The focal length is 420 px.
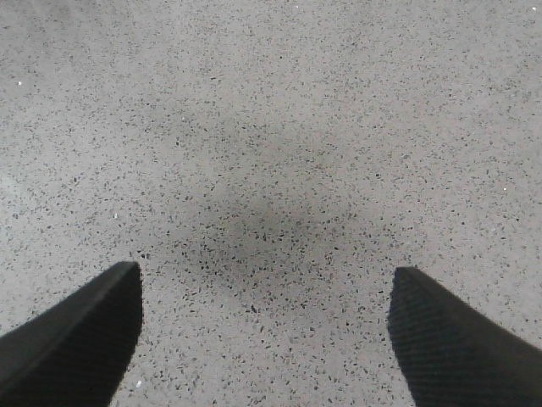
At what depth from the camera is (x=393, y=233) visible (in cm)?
30.3

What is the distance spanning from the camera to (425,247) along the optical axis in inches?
11.77

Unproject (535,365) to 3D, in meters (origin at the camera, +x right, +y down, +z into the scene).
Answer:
(0.047, 0.030, 0.074)

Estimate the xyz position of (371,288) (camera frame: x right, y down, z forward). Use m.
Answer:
(0.070, 0.065, 0.286)

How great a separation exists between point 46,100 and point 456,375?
0.361 metres

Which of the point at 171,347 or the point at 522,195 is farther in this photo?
the point at 522,195

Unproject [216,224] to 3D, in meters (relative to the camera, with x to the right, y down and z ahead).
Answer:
(-0.038, 0.022, 0.304)

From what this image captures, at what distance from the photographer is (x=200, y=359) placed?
0.265 m

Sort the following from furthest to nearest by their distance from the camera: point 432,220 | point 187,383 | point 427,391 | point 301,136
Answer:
point 301,136 → point 432,220 → point 187,383 → point 427,391

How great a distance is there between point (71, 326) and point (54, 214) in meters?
0.253

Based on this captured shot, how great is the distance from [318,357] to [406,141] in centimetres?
18.0

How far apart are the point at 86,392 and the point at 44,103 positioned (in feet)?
1.043

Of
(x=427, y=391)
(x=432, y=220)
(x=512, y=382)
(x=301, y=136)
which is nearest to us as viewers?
(x=512, y=382)

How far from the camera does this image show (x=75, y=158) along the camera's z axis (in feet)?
1.067

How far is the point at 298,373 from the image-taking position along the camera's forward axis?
0.262 metres

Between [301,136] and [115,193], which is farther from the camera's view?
[301,136]

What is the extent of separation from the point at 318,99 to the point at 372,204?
103 millimetres

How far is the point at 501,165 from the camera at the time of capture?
0.328 m

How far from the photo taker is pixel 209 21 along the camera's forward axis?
0.388 metres

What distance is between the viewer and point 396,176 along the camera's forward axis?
1.059 ft

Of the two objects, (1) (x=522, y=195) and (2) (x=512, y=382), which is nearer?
(2) (x=512, y=382)

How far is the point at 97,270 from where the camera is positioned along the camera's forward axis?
0.289 meters

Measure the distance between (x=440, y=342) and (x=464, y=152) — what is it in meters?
0.275
